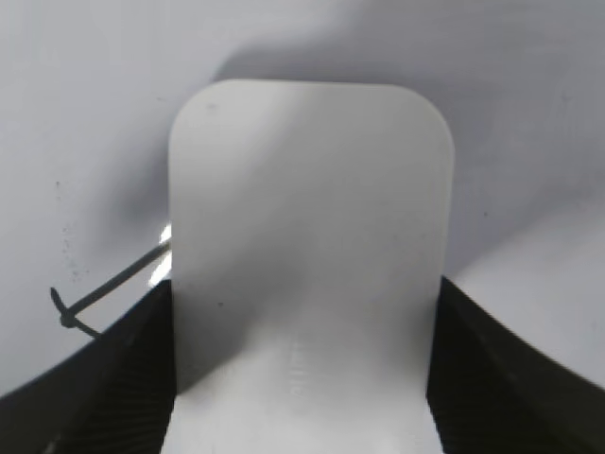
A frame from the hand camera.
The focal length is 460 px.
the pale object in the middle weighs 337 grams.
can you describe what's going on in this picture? a smooth, pale object with rounded corners fills the middle of the view, between two dark gripper fingers at the bottom. behind it is a light grey surface with soft shadows and a few small specks. a thin dark line or stick-like shape pokes out on the left.
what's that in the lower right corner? it's a dark finger of the gripper.
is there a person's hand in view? no, none visible.
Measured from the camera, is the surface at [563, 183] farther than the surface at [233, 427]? yes
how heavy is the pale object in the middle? it weighs 337 grams.
